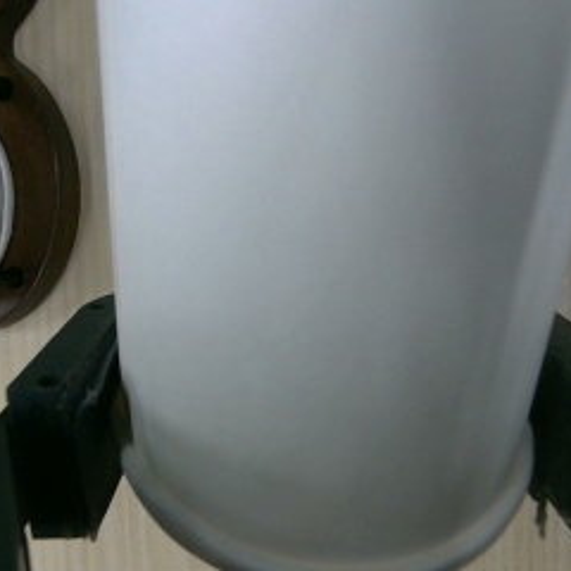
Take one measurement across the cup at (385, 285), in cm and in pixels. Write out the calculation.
Physical span ≈ 4.8 cm
Opposite edges: (117, 285), (560, 285)
Apparent span = 560 - 117 = 443 px
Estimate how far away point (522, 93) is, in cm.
4.3
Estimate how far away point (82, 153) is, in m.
0.180
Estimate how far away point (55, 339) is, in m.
0.068
